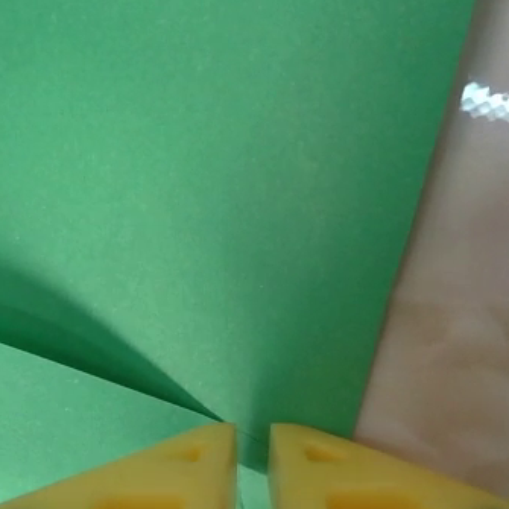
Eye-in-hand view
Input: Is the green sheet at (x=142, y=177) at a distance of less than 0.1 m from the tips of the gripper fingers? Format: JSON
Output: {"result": true}
